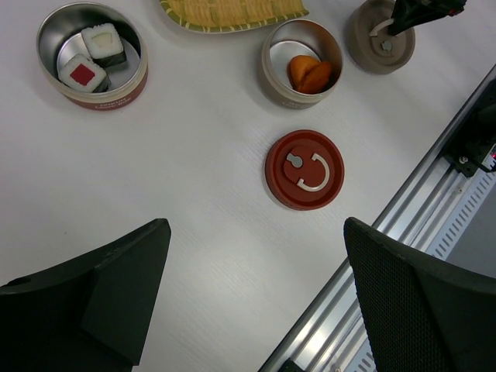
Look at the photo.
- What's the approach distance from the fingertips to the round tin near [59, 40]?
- 273 mm ahead.
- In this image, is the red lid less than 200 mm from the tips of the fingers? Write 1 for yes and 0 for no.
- 0
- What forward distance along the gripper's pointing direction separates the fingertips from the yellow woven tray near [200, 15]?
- Estimated 364 mm.
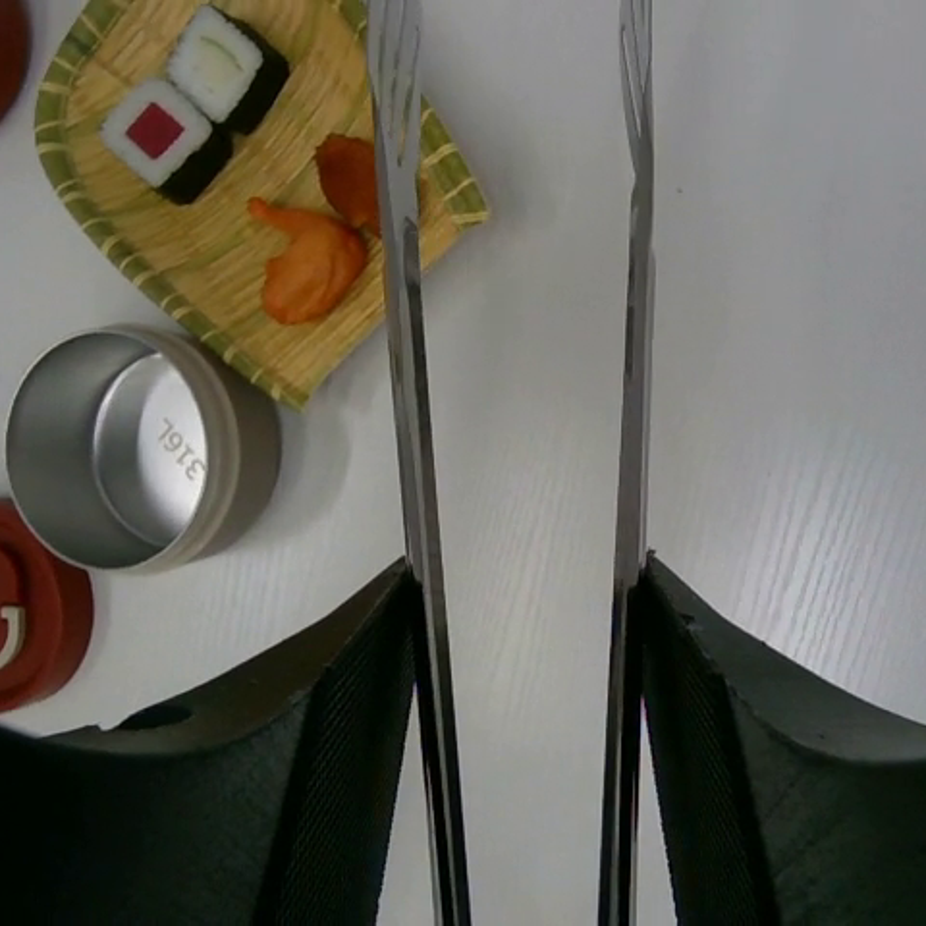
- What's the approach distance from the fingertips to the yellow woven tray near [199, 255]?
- 232 mm ahead.
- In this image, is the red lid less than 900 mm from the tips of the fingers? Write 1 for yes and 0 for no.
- 1
